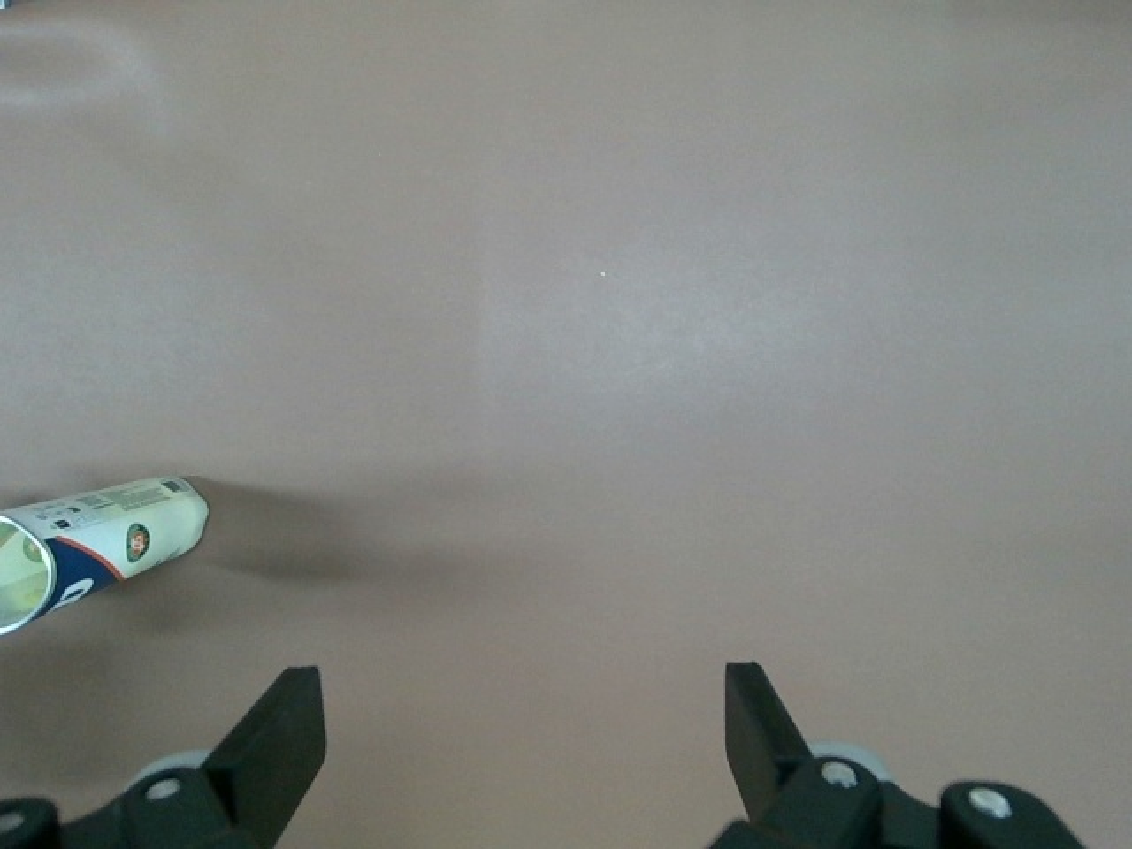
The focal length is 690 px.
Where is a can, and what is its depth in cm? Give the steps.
Pixel: (98, 531)
Endpoints: (71, 495), (111, 584)
Apparent size = √((111 − 71)² + (584 − 495)²) = 98 px
Actual size ≈ 6.9 cm
Distance = focal length × actual size ÷ apparent size = 690 × 6.9 ÷ 98 = 48.6 cm
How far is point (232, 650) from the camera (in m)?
0.628
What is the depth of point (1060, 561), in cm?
64.4
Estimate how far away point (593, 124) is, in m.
0.610
